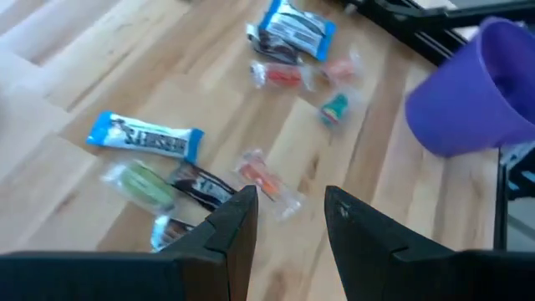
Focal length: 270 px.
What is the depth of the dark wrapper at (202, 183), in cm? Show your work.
True size: about 2.8 cm
Endpoints: (193, 198), (210, 173)
Size in the image = sqrt((210 - 193)^2 + (198 - 173)^2) = 30 px
Depth = focal length * true size / size in the image = 270 * 2.8 / 30 = 25.2 cm
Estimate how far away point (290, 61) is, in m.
0.332
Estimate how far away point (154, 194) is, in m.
0.237
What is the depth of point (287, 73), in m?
0.327
